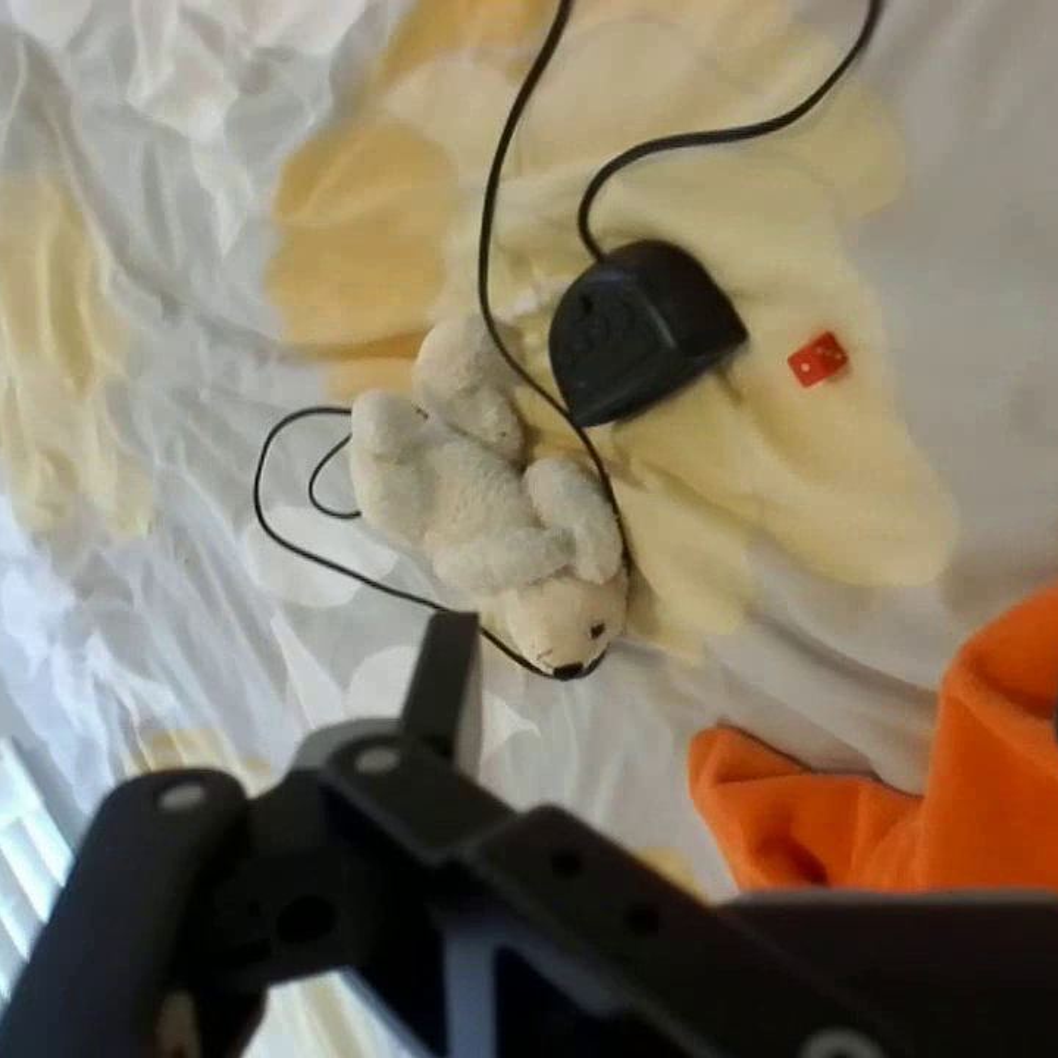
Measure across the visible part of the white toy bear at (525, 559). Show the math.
Actual size ~ 16.3 cm
Edges: (408, 398), (597, 658)
Size in pixels = sqrt((597 - 408)**2 + (658 - 398)**2) = 321 px
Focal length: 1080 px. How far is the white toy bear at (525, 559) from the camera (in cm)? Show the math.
Distance = focal length * actual size / size in pixels = 1080 * 16.3 / 321 = 54.8 cm
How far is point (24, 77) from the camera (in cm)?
84.4
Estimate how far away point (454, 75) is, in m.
0.533
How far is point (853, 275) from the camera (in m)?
0.416
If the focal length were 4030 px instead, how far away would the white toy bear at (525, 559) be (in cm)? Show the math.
Distance = focal length * actual size / size in pixels = 4030 * 16.3 / 321 = 204.6 cm
